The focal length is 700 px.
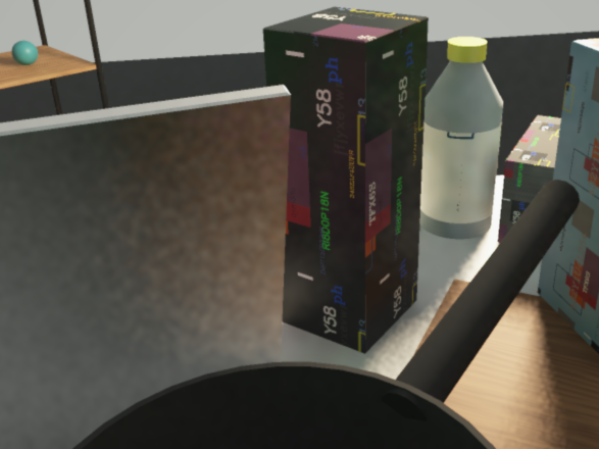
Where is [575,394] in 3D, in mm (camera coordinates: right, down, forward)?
(164, 102, 406)

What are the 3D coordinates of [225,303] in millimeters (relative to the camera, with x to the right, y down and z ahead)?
(-37, 40, 352)

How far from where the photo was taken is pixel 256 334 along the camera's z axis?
376mm

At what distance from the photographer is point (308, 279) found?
0.453 m

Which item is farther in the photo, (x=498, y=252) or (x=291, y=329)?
(x=291, y=329)

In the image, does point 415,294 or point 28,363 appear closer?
point 28,363

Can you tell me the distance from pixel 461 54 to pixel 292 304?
9.11 inches

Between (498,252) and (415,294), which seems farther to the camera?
(415,294)

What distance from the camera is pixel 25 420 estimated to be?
0.353 m

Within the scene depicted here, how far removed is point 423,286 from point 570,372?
0.130 meters

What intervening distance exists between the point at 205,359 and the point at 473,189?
28.5 cm

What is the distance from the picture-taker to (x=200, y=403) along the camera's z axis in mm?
295

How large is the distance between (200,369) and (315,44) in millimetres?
186

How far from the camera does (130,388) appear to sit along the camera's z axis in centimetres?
36.6

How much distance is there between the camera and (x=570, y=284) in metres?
0.456

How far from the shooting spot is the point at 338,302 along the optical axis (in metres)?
0.445

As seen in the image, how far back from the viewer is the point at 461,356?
0.295m

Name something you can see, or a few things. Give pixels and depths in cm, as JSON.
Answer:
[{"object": "bottle", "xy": [460, 145], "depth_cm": 54.2}, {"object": "box", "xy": [351, 168], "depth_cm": 39.5}]
